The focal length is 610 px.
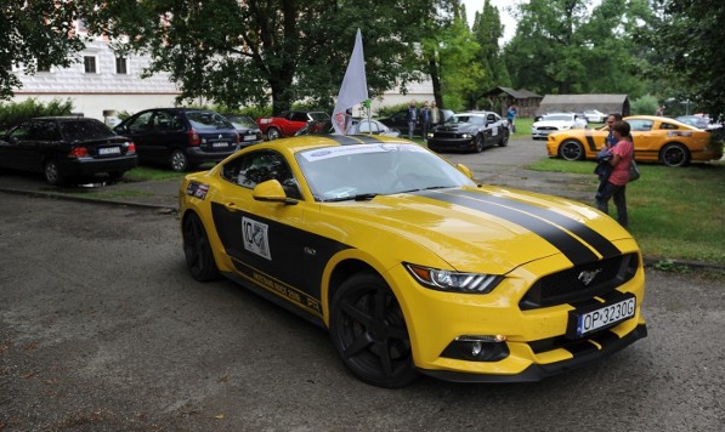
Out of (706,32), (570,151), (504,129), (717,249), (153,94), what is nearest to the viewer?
(717,249)

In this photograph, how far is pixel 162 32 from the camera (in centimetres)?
2159

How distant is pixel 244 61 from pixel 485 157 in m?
9.50

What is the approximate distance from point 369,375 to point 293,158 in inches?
75.7

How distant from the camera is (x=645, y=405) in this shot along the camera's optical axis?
348 cm

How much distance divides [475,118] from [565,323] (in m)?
21.1

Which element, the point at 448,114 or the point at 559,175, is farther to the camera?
the point at 448,114

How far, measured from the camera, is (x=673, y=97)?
15.6 metres

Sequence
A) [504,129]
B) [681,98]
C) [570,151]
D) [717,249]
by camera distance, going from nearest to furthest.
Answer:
[717,249], [681,98], [570,151], [504,129]

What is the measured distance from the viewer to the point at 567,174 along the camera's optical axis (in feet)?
51.7

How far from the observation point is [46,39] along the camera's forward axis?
13.6 m

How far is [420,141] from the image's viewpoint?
27.5m

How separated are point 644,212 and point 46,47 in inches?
575

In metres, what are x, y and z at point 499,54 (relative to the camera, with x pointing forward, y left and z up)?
(71.53, -16.24, 19.18)

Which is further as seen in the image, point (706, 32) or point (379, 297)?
point (706, 32)

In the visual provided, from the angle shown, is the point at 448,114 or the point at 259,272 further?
the point at 448,114

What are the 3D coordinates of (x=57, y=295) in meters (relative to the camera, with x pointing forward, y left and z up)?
(5.88, 2.94, -0.77)

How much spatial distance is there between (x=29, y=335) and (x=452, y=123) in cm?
1998

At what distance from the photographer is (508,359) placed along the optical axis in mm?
3297

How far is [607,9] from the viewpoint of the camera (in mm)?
64556

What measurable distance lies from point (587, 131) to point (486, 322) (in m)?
17.6

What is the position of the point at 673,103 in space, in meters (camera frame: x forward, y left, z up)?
(15.93, -8.20, 2.96)

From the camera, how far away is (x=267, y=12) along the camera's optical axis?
77.2ft
